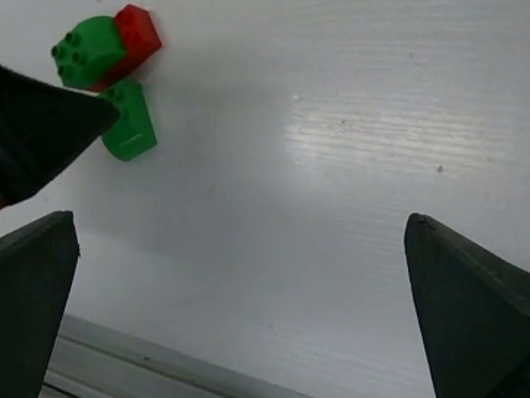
Operator: If you swept your gaze across the photo from one side edge to the other, which edge, left or right, should you start from to reach the green brick located at 90,50 as early as possible?
Robot: left
Operator: Of left or right, which half of the picture lacks the green brick located at 90,50?
Robot: right
